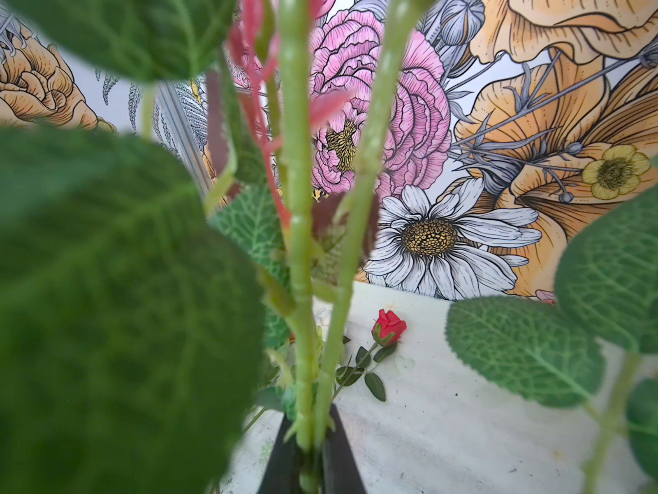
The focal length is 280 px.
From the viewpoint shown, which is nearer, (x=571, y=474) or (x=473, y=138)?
(x=571, y=474)

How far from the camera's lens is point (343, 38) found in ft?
1.524

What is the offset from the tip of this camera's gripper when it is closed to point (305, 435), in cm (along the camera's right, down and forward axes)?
(0.0, -0.4, -1.7)

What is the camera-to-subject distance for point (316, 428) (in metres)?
0.077

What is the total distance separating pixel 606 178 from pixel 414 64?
0.976 feet

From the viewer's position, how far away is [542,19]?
362 millimetres

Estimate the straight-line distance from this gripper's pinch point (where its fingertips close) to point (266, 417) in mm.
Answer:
413

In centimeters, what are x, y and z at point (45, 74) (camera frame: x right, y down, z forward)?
(-52.7, -29.9, 48.5)

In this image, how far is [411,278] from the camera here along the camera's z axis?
0.638 metres

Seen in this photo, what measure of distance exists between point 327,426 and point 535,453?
43.0 centimetres

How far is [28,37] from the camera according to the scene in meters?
0.462

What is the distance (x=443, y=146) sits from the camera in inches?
18.89

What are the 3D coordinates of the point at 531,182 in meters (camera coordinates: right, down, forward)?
(0.302, -0.089, 0.444)

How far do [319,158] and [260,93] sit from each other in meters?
0.516

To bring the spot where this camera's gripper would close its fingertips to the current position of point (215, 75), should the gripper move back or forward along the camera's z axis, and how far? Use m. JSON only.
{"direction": "back", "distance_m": 0.017}

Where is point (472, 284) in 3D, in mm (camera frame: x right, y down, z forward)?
(284, 71, 574)

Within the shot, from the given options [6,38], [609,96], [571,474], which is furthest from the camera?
[6,38]

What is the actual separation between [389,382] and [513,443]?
171mm

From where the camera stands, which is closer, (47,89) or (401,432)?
(401,432)

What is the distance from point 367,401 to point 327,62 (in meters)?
0.537

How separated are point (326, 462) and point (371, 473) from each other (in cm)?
37.7

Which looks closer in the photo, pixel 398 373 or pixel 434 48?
pixel 434 48

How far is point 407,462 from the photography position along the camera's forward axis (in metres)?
0.366

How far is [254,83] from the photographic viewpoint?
88 millimetres

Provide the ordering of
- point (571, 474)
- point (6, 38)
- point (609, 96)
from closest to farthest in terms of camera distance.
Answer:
point (571, 474), point (609, 96), point (6, 38)

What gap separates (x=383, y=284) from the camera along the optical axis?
2.260ft

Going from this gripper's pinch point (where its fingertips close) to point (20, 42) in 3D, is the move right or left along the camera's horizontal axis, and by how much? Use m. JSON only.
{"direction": "left", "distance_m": 0.530}
